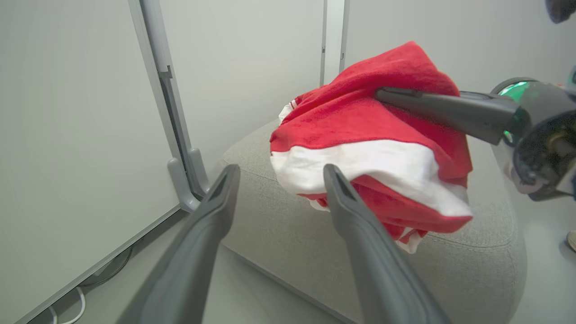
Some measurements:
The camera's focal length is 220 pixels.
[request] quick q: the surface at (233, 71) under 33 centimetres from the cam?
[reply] no
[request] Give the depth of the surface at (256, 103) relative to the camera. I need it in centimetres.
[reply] Looks like 96.4 centimetres.
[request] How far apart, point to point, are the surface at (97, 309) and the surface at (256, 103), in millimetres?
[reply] Around 831 millimetres, point to point.
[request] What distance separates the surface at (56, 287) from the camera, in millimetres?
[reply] The camera is 466 millimetres from the surface at (56, 287).
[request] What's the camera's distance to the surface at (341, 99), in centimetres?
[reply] About 16.0 centimetres from the camera.
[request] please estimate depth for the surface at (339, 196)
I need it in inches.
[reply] The camera is 3.3 inches from the surface at (339, 196).
